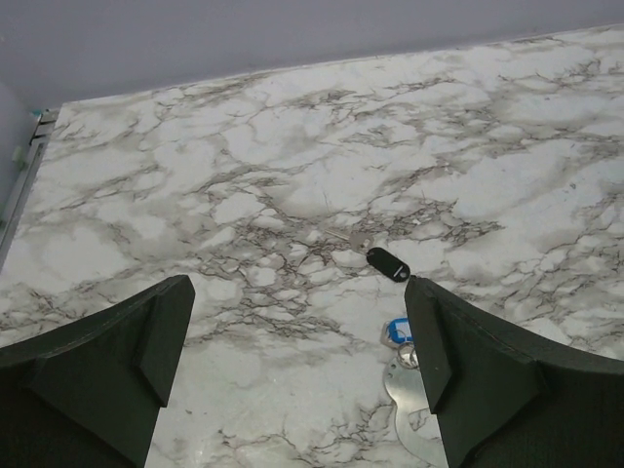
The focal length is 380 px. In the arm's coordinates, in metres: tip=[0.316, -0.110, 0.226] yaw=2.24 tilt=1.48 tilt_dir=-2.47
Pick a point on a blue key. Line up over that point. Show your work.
Blue key: pixel (398, 331)
Spot straight below the gripper: (322, 403)
Error right in the picture ≈ 0.069 m
Error up in the picture ≈ 0.059 m
Picture right, in the arm's axes = (cos(yaw), sin(yaw)) = (cos(2.24), sin(2.24)) = (-0.620, 0.784)
Picture up, in the arm's axes = (-sin(yaw), cos(yaw)) = (-0.784, -0.620)
Move = error right × picture right + error up × picture up = 0.069 × (-0.620, 0.784) + 0.059 × (-0.784, -0.620) = (-0.089, 0.018) m
Goal = tip + move = (0.316, -0.110) + (-0.089, 0.018) = (0.227, -0.092) m
Distance to move = √((-0.089)² + 0.018²) = 0.091 m
Lined up to begin with (within 0.02 m)? 0.091 ≥ 0.02, so no
